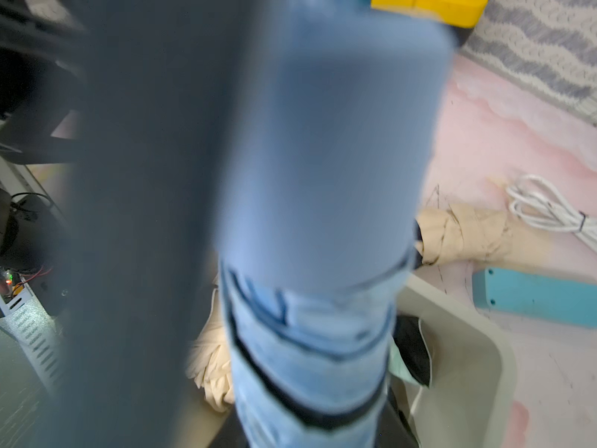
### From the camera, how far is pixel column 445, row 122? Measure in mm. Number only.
436

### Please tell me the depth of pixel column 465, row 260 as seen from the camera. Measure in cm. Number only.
36.0

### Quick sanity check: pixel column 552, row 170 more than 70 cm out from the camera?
No

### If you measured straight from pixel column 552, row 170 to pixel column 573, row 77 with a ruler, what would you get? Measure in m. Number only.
0.174

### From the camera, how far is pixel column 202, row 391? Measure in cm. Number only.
25.1

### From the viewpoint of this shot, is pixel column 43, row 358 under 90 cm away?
Yes

